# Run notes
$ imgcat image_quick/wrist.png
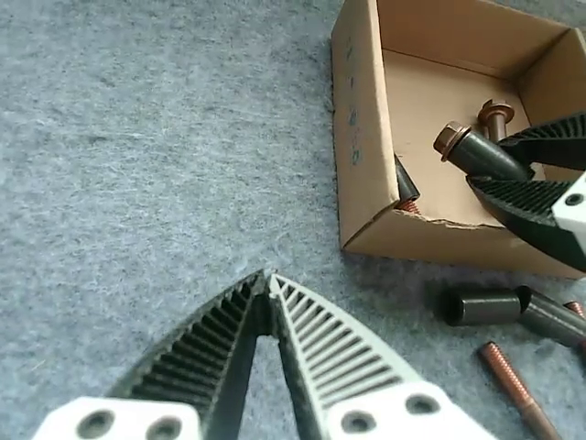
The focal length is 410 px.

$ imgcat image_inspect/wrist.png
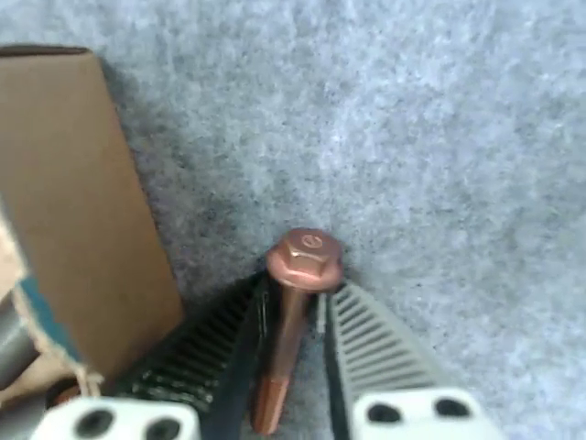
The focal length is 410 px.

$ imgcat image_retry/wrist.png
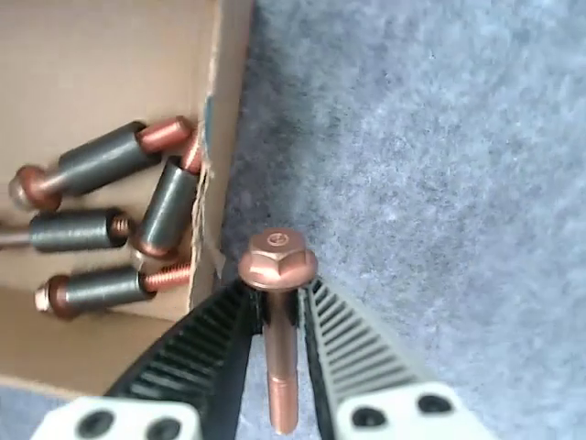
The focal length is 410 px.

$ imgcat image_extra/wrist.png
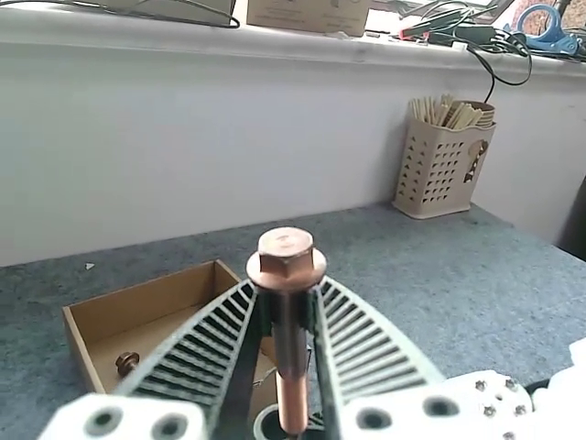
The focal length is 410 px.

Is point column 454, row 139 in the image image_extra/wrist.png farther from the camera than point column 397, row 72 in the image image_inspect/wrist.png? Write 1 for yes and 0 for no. 1
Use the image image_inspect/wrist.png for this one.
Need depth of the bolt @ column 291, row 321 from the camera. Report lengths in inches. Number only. 4.4
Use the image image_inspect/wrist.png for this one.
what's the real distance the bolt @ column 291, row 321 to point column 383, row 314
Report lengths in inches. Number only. 1.0
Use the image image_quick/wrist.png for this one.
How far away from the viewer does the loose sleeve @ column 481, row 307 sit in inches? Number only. 7.5
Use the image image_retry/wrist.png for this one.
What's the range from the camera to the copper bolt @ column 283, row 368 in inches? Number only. 4.9
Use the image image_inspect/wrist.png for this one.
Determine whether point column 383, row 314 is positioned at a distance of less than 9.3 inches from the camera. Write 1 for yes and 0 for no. 1
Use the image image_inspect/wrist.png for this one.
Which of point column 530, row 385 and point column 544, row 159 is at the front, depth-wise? point column 544, row 159
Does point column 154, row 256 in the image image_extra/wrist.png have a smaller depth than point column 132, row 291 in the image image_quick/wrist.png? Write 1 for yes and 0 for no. 0
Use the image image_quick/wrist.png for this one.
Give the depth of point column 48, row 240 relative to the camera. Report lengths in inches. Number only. 6.6
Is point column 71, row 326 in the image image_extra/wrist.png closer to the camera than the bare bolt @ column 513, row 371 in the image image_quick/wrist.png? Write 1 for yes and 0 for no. 0
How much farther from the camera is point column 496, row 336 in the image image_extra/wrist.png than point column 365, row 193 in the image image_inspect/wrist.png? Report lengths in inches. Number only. 13.7
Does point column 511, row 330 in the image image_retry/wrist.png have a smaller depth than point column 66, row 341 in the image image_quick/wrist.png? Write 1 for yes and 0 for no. 0
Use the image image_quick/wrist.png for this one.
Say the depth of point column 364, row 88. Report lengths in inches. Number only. 7.7
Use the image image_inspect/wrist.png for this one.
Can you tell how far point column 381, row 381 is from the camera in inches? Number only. 3.3
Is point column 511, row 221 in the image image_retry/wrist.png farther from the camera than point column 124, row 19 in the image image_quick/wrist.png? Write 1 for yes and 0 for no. 0
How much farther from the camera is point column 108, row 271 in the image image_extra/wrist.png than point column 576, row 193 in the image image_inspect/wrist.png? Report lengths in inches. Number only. 14.4
